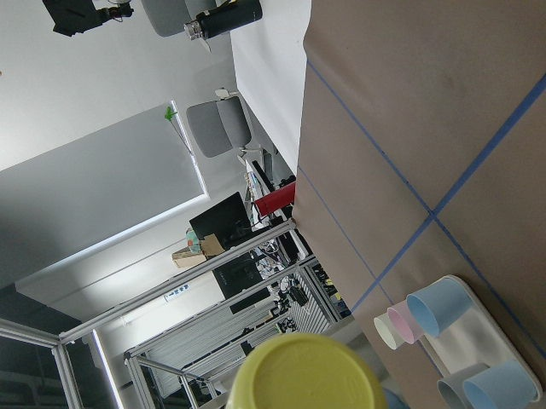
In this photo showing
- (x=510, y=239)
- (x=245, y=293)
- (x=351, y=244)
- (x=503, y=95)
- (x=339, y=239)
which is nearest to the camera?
(x=503, y=95)

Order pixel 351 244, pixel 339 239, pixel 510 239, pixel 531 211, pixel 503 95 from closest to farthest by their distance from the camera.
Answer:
pixel 503 95
pixel 531 211
pixel 510 239
pixel 351 244
pixel 339 239

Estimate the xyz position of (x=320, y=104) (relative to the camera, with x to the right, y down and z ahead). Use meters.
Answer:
(0.098, -0.210, 0.837)

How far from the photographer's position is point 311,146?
3.248ft

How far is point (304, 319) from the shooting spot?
249.1 cm

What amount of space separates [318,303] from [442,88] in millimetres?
1634

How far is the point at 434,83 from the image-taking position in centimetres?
50.6

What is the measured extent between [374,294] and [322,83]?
59.3cm

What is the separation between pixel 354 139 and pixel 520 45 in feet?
1.309

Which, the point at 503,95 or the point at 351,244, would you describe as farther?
the point at 351,244

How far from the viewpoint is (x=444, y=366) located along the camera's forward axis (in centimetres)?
86.1

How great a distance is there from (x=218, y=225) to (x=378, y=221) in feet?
5.004

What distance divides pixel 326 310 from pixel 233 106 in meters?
1.718

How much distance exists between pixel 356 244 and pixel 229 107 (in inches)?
86.35

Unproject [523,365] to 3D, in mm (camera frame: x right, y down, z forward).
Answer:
(373, 243, 588)

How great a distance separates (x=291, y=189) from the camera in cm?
140.2

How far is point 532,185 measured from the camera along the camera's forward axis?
0.438 m

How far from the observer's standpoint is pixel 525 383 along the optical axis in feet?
1.890

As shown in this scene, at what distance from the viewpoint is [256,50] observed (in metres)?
1.350

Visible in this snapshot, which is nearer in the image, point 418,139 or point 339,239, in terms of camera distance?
point 418,139

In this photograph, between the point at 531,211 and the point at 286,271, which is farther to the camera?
the point at 286,271

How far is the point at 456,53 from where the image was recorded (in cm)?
45.2

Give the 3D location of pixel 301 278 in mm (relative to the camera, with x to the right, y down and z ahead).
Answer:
(143, 390, 2045)
